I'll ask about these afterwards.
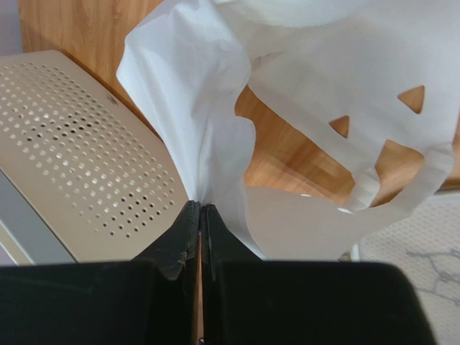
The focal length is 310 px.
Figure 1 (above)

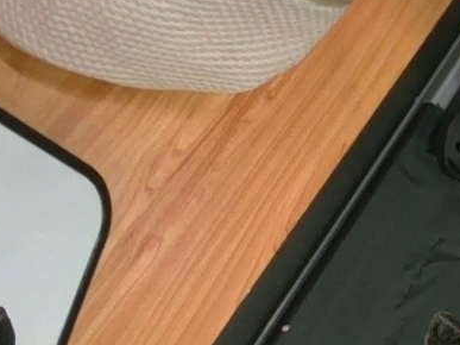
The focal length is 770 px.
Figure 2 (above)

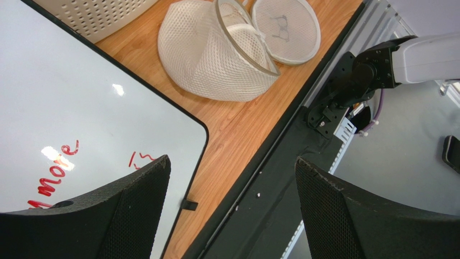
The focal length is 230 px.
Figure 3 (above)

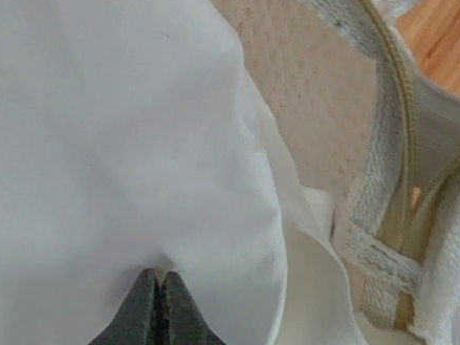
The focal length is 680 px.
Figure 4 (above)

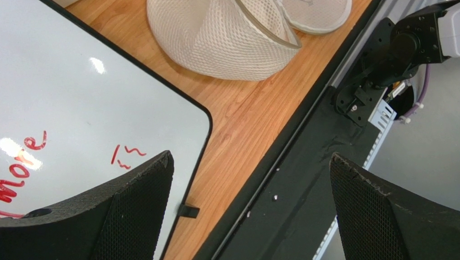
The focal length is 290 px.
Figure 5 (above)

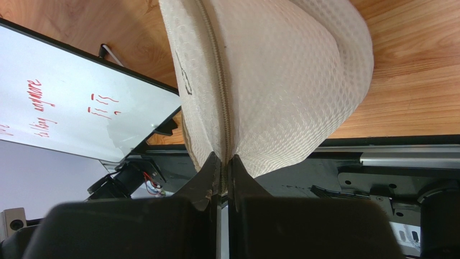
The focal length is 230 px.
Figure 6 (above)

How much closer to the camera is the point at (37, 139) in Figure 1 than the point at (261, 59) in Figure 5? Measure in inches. 1.9
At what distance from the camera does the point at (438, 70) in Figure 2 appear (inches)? 18.2
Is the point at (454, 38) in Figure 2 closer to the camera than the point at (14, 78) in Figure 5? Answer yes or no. No
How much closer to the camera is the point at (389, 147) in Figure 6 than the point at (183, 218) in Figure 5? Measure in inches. 6.0
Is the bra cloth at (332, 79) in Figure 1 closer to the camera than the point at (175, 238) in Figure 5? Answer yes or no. Yes
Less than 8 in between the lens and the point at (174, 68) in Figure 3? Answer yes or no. No
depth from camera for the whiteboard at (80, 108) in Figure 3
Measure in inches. 8.6
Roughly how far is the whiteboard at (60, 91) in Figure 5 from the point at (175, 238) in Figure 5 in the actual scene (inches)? 8.6
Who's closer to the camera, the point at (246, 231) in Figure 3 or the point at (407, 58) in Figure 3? point at (407, 58) in Figure 3
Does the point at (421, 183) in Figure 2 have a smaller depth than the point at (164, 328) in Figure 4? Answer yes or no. No
